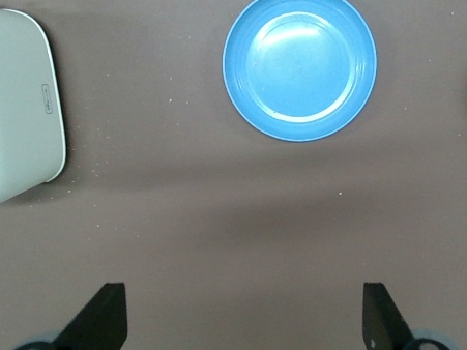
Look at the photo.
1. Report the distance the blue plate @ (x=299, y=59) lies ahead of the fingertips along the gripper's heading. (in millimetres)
Approximately 380 mm.
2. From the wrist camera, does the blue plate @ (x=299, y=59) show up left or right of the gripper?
From what I can see, right.
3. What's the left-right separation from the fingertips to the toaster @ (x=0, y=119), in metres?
Something like 0.27 m to the left.
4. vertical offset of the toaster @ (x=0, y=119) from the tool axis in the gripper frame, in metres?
Move the gripper 0.06 m up.
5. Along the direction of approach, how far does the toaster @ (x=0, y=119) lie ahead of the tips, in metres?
That'd be 0.26 m.
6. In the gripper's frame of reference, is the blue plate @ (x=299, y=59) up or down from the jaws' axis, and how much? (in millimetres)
Go 135 mm up.
